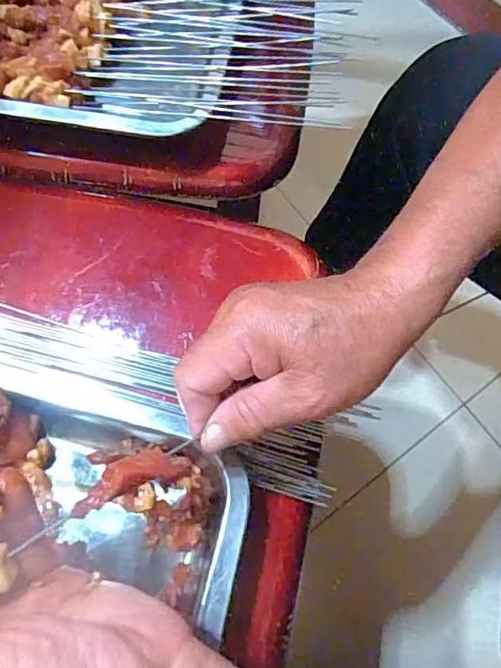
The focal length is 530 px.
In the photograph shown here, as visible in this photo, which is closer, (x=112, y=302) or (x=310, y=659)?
(x=112, y=302)

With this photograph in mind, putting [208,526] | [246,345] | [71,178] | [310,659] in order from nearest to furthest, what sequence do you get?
1. [246,345]
2. [208,526]
3. [71,178]
4. [310,659]

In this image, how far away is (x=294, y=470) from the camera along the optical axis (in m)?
0.324

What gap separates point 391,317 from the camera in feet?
0.804

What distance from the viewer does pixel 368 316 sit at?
244 mm

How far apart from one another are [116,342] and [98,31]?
246 mm

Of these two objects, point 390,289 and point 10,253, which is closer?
point 390,289

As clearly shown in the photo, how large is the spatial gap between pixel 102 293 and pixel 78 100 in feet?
0.480

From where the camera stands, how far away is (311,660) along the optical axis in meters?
0.681

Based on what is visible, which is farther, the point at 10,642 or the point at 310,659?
the point at 310,659

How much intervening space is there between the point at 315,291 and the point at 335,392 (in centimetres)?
4.7

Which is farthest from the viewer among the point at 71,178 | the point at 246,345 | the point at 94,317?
the point at 71,178

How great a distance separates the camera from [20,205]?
381 millimetres

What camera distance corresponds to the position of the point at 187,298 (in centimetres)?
35.9

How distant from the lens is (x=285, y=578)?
0.315 meters

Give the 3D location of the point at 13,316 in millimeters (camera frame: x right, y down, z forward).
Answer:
(-158, -14, 353)

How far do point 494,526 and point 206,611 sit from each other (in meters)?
0.555

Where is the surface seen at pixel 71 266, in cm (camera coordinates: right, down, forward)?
(-12.5, -4.8, 36.3)

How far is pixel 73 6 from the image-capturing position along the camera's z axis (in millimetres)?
378

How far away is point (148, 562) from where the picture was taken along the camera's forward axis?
1.005 ft

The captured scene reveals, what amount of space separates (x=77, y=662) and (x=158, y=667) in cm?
2.8

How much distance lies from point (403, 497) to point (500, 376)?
0.745 ft

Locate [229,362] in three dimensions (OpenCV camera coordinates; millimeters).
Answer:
(-10, 11, 242)
